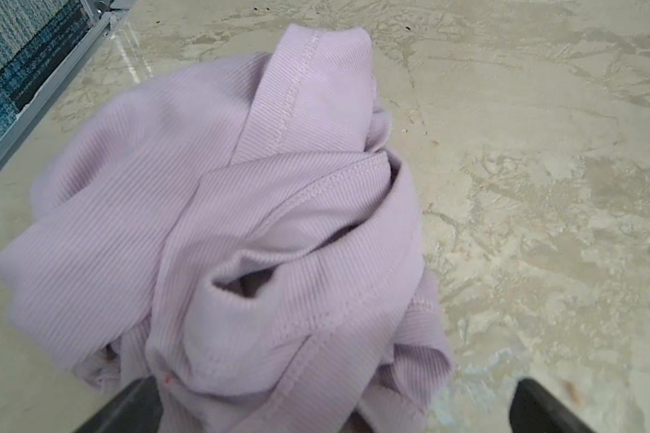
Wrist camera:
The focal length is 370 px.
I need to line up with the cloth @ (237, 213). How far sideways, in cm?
3.6cm left
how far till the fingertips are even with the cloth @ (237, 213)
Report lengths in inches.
Around 2.5in
